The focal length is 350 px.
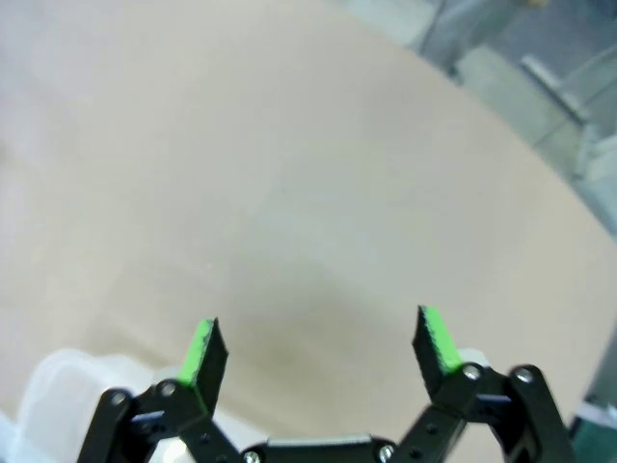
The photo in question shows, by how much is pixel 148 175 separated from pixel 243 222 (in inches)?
3.87

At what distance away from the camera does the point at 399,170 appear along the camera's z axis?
31.8 centimetres

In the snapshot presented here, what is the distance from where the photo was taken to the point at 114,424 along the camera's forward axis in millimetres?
78

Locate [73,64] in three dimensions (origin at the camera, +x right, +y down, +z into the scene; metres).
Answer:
(-0.258, -0.193, 0.288)

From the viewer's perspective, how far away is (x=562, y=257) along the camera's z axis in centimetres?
33.7

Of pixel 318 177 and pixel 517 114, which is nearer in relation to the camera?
pixel 318 177

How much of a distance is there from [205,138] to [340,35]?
177mm

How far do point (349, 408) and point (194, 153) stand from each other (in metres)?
0.271

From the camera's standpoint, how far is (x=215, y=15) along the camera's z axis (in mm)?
310

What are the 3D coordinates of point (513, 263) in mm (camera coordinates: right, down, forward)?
(216, 26, 327)

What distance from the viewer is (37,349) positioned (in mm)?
263

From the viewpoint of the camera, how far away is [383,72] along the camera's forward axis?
1.066 feet

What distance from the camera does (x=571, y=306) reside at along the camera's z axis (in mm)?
334

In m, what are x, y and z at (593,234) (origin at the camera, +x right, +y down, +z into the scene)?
(0.369, -0.006, 0.348)

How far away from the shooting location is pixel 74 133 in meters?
0.284

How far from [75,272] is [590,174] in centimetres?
205.5

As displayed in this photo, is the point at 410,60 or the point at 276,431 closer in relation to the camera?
the point at 276,431

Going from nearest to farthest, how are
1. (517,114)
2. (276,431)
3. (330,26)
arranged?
1. (276,431)
2. (330,26)
3. (517,114)

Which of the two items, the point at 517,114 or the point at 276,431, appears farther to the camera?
the point at 517,114

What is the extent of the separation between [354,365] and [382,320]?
1.86 inches

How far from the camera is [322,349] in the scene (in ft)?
0.977

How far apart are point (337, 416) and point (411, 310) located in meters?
0.120

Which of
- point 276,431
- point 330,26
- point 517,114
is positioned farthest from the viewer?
point 517,114
